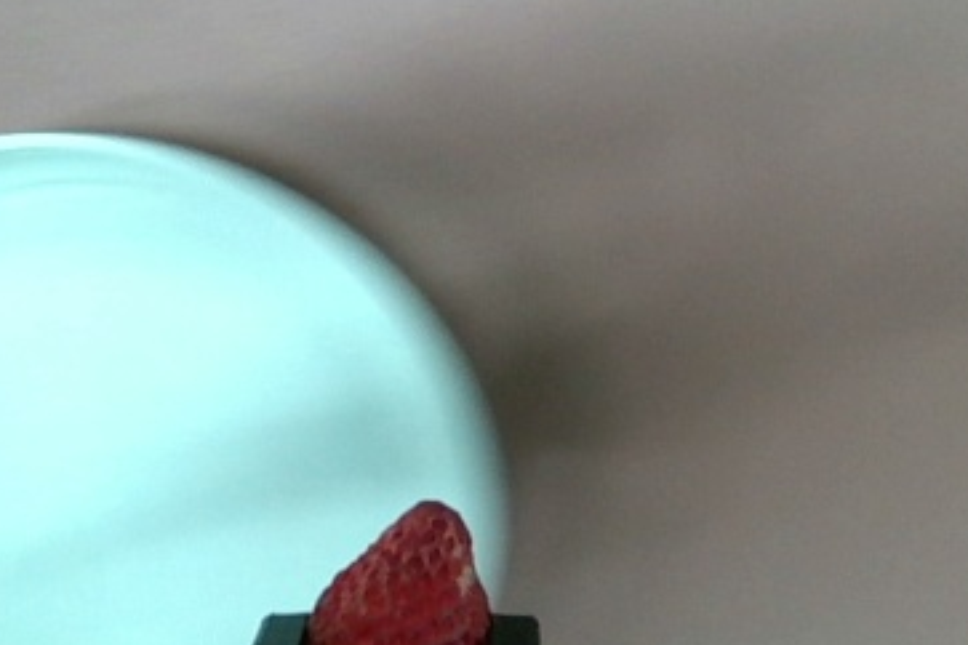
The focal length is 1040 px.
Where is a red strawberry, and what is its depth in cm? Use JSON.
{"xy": [396, 641], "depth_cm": 14.3}
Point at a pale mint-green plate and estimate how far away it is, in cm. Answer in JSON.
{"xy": [41, 409], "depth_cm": 27.1}
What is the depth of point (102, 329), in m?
0.265
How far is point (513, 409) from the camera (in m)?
0.276
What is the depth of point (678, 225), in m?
0.262
